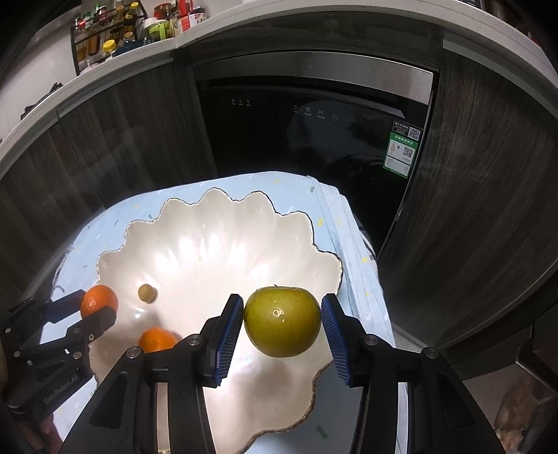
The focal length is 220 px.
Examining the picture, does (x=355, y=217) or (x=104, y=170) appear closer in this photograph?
(x=355, y=217)

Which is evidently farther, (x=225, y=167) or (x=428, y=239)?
(x=225, y=167)

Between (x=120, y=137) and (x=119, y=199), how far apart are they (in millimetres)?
193

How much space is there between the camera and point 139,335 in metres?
0.192

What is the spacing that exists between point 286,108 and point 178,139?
16.04 inches

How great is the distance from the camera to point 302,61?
25.1 centimetres

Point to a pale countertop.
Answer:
(243, 21)

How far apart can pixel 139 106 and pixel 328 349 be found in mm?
676

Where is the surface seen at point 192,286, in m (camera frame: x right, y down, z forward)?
(-0.109, 0.055, 0.240)

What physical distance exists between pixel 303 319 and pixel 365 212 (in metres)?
0.335

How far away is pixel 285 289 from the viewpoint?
11.2cm

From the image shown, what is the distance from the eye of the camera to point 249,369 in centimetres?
17.2

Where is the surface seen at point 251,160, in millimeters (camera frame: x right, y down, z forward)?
(-79, -216, 535)

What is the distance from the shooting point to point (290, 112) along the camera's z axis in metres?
0.352

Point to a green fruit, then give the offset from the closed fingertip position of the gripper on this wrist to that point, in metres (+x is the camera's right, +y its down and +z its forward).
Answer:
(281, 326), offset (-0.001, 0.005, -0.030)

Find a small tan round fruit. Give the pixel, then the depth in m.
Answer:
[146, 292], 0.215 m

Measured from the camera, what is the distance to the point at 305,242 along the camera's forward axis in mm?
200

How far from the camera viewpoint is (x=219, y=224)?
25.5cm

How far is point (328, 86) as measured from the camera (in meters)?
0.265

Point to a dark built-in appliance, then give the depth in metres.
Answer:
[314, 139], 0.360 metres

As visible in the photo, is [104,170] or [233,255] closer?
[233,255]
